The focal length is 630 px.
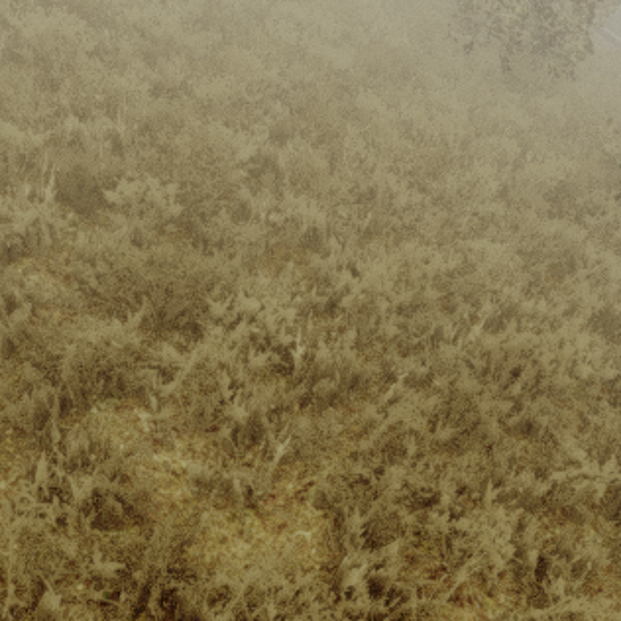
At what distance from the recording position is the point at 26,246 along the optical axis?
4.80 m

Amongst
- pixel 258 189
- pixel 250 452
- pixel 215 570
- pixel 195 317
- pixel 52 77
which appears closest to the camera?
pixel 215 570

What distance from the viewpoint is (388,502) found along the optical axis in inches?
130

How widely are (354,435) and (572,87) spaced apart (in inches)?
322

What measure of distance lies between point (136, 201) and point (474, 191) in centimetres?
334

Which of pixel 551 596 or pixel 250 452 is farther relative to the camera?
pixel 250 452

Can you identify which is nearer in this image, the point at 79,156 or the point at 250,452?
the point at 250,452

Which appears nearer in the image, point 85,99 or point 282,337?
point 282,337

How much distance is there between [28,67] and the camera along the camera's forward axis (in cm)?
684

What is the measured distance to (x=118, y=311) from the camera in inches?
173

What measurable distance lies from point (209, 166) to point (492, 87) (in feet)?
19.1

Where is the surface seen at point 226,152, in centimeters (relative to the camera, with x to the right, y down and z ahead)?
(-69, -138, 578)

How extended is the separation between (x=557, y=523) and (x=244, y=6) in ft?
25.7

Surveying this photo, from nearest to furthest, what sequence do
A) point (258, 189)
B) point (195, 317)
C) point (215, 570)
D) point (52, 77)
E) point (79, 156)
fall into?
point (215, 570)
point (195, 317)
point (79, 156)
point (258, 189)
point (52, 77)

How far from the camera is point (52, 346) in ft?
11.4

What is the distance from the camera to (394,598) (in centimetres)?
323

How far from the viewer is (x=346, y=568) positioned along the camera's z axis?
3149 mm

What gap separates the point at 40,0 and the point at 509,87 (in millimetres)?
6526

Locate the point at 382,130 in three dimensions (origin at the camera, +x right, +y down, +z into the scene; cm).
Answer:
(76, -179, 633)

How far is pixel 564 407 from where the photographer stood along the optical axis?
4.77m

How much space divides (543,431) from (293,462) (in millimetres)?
1667

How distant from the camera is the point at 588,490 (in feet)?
12.0

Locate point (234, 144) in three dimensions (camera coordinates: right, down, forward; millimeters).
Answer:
(-607, -1421, 5651)
